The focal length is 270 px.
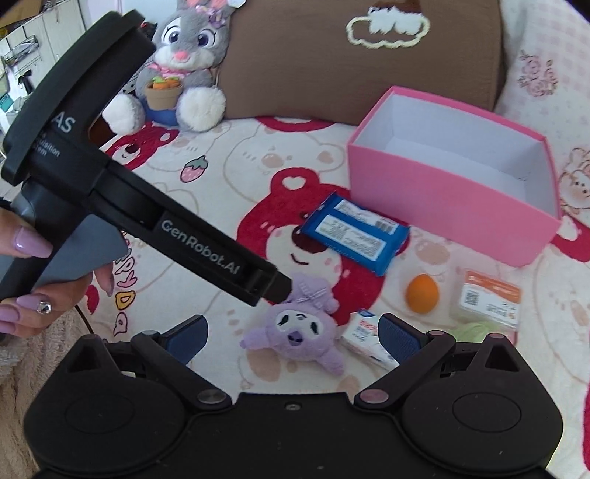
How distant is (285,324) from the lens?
0.274 metres

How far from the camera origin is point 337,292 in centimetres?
32.4

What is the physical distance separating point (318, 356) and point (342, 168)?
308 millimetres

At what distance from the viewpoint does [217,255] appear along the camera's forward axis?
110mm

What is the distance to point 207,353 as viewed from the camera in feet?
0.960

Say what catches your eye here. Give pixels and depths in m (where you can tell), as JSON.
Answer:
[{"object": "empty pink box", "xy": [435, 210], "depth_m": 0.309}, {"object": "clear orange-label box", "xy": [488, 296]}, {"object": "purple plush", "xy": [298, 327], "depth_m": 0.271}, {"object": "blue wipes pack", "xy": [356, 234], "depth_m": 0.342}, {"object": "orange sponge egg", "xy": [422, 292], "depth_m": 0.277}, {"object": "grey rabbit plush", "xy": [184, 62], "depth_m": 0.487}]

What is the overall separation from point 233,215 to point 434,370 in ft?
1.279

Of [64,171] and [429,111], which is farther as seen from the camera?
[429,111]

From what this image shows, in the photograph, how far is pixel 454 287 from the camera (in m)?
0.297

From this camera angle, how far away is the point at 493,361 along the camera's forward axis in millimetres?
70

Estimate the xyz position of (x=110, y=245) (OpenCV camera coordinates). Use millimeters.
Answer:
(-91, -5, 115)

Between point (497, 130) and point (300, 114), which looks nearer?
point (497, 130)

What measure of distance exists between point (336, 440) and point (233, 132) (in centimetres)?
63.1

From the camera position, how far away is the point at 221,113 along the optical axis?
0.581 m

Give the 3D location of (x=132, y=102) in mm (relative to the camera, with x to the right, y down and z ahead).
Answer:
(-380, -362, 497)

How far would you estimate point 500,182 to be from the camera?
361 millimetres

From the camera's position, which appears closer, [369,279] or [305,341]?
[305,341]

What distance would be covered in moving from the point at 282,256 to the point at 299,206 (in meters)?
0.090
